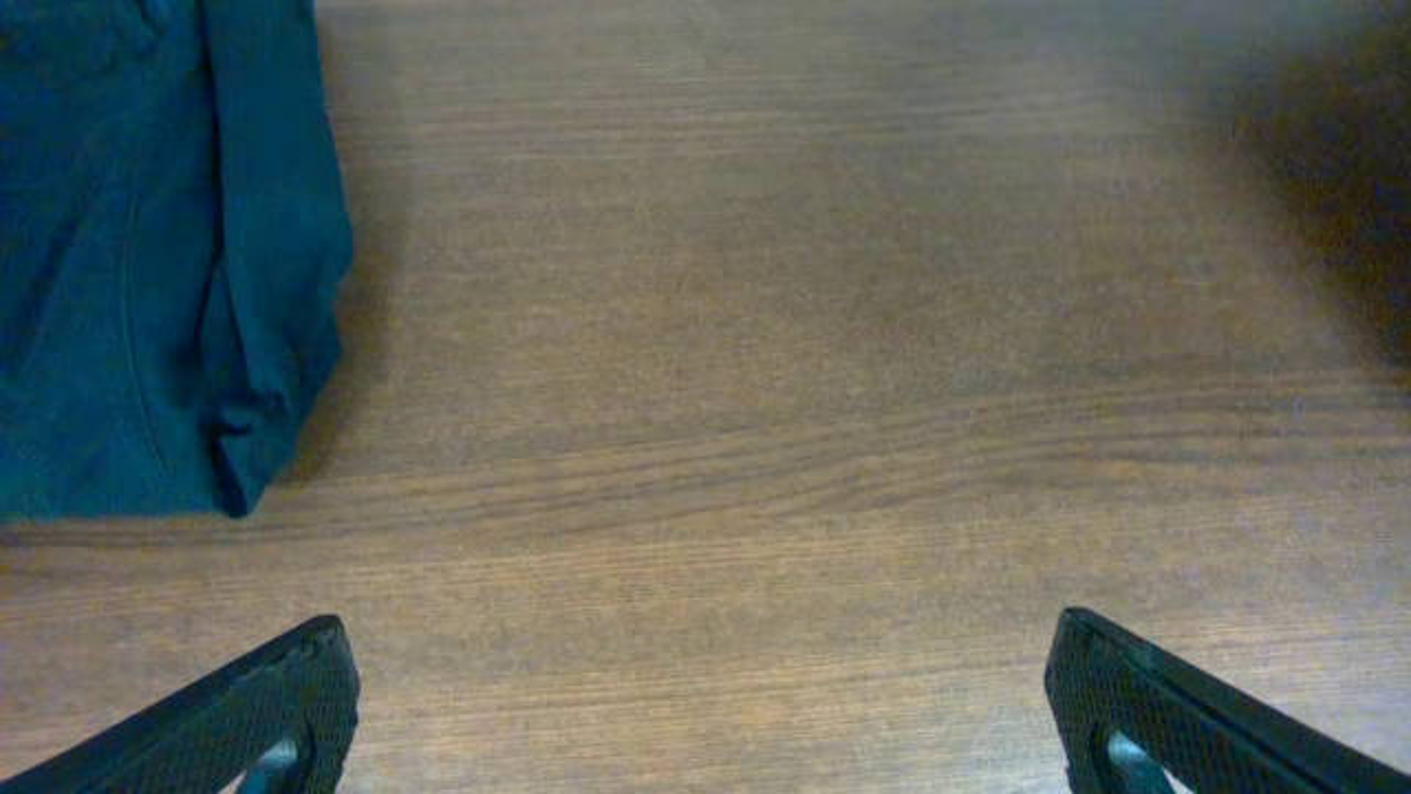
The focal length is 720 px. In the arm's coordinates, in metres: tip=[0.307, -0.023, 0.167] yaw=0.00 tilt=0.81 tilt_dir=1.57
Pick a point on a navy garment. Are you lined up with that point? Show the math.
Navy garment: at (179, 241)
Spot straight below the gripper: (703, 660)
Error right in the picture ≈ -0.196 m
Error up in the picture ≈ 0.144 m
Picture right, in the arm's axes = (cos(yaw), sin(yaw)) = (cos(0.00), sin(0.00)) = (1.000, 0.000)
Picture up, in the arm's axes = (-sin(yaw), cos(yaw)) = (0.000, 1.000)
Move = error right × picture right + error up × picture up = -0.196 × (1.000, 0.000) + 0.144 × (0.000, 1.000) = (-0.196, 0.144) m
Target = tip + move = (0.307, -0.023) + (-0.196, 0.144) = (0.111, 0.121) m
Distance to move = √((-0.196)² + 0.144²) = 0.243 m
Lined up (within 0.02 m)? 0.243 ≥ 0.02, so no
